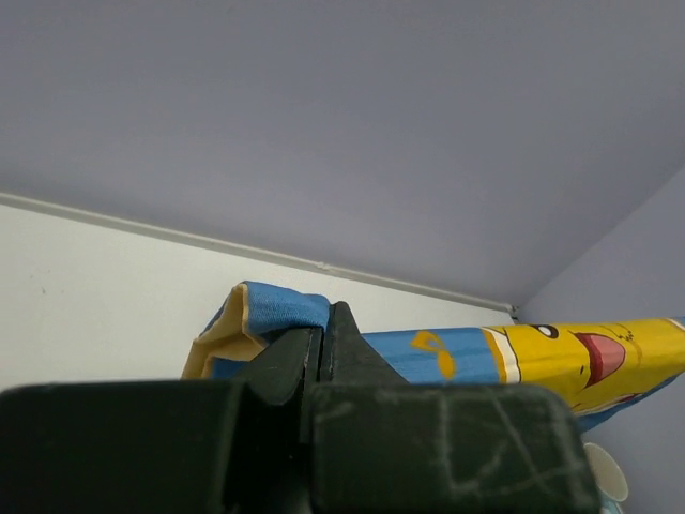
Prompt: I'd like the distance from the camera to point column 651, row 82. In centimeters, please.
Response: Looks like 64.0 centimeters.

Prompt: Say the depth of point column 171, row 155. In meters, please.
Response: Roughly 0.600 meters from the viewpoint.

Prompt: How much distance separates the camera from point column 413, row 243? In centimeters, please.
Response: Close to 81.1 centimeters.

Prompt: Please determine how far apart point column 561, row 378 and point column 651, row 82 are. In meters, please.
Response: It's about 0.657 meters.

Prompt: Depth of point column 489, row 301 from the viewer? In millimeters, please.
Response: It's 993 millimeters away.

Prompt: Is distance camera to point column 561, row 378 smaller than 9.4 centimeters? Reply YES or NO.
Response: NO

